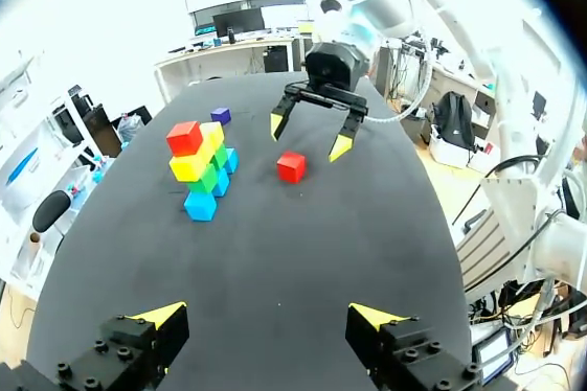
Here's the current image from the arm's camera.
If someone wrongly assumed the green cube at 206,184 and the purple cube at 222,114 were equally far from the camera, would they underestimate or overestimate how big the green cube at 206,184 is compared with the purple cube at 222,114?
Overestimate
Does the left half of the photo contain less or more of the blue cube at 199,205 than the right half?
More
If a vertical line swept across the image from left to right, which would it hit last: the blue cube at 199,205 or the red cube at 292,163?
The red cube
